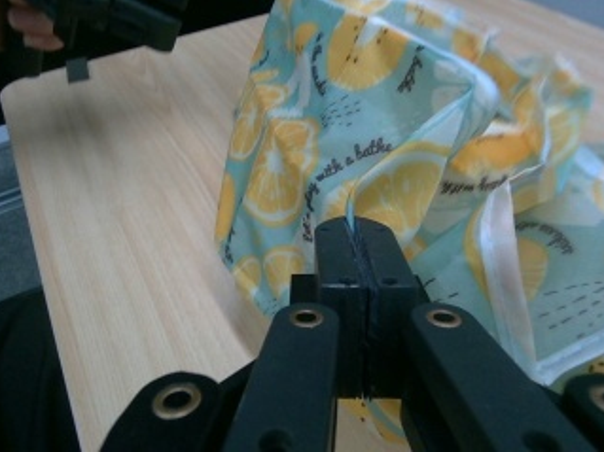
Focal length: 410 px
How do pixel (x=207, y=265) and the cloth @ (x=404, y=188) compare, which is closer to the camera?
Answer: The cloth @ (x=404, y=188).
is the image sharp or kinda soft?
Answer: It's a bit soft and low-res, though the main shapes are still clear.
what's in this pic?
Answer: A black gripper holds a crumpled pale blue-green sheet with yellow citrus slices and dark lettering over a light wood-grain table, with part of another black device and some fingers at the top left.
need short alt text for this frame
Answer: A black gripper pinching a lemon-print sheet of material on a light wood table.
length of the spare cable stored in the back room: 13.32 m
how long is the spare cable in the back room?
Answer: The spare cable is 13.32 m long.
